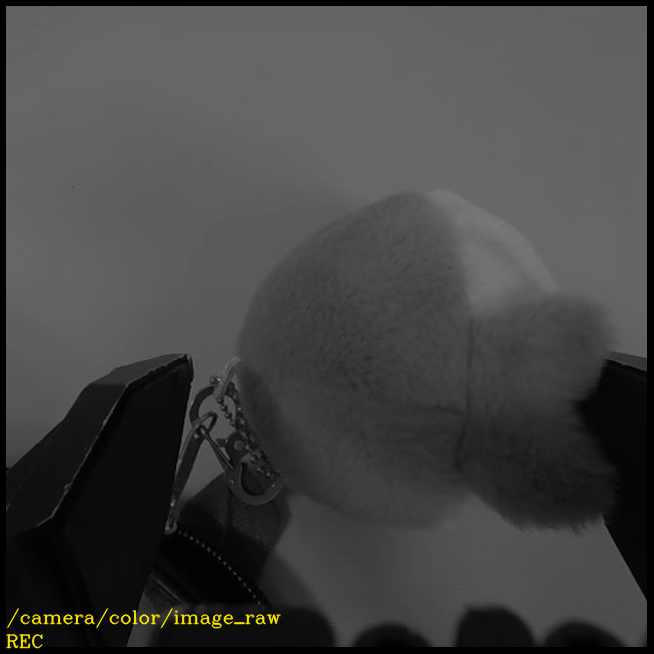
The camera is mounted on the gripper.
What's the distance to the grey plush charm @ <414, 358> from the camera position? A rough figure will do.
In camera coordinates, the grey plush charm @ <414, 358> has a depth of 87 millimetres.
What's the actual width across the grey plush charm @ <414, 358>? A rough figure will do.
To fit around the grey plush charm @ <414, 358>, the fingers should spread 62 millimetres.
